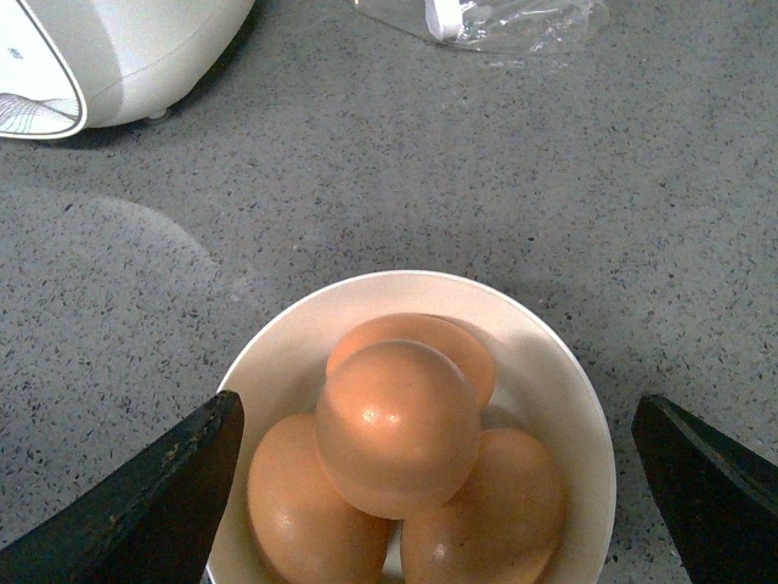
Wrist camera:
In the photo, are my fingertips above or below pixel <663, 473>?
In the photo, the fingertips are above pixel <663, 473>.
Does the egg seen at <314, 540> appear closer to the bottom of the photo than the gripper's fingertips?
Yes.
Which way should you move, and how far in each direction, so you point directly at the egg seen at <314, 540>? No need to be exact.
Go 3 cm left and 5 cm down.
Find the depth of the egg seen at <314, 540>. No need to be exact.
It's 13 cm away.
